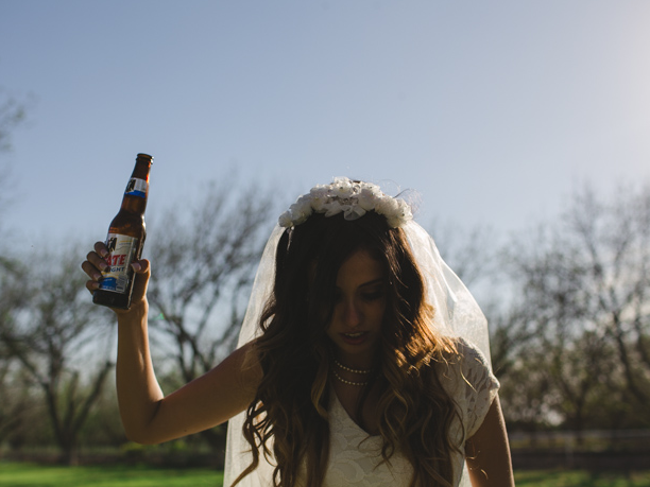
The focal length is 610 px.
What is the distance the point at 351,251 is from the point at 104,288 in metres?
0.84

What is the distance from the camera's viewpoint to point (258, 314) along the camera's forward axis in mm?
2772

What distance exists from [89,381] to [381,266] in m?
34.7

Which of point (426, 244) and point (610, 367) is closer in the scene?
point (426, 244)

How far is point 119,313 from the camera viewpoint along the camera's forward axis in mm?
2018

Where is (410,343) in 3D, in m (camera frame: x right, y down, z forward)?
(0.30, 0.35, 2.13)

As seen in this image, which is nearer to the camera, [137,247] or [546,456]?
[137,247]

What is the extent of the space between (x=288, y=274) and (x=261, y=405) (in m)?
0.49

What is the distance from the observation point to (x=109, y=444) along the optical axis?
36382mm

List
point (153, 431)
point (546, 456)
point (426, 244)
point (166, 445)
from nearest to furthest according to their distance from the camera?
1. point (153, 431)
2. point (426, 244)
3. point (546, 456)
4. point (166, 445)

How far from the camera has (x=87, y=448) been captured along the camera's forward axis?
37.1 m

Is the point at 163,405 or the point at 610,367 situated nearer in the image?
the point at 163,405

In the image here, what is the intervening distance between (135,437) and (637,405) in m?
24.4

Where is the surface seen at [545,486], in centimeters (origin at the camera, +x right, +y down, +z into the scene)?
(553, 611, 1534)

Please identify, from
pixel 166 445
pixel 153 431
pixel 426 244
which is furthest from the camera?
pixel 166 445

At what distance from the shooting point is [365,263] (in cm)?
210

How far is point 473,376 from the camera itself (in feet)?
7.06

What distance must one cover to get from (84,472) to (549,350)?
759 inches

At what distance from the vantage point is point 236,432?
8.59ft

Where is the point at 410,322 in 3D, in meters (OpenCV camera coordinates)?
(0.30, 0.28, 2.15)

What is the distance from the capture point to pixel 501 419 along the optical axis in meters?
2.09

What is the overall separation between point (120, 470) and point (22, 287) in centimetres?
892

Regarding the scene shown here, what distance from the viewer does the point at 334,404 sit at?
2.20 meters
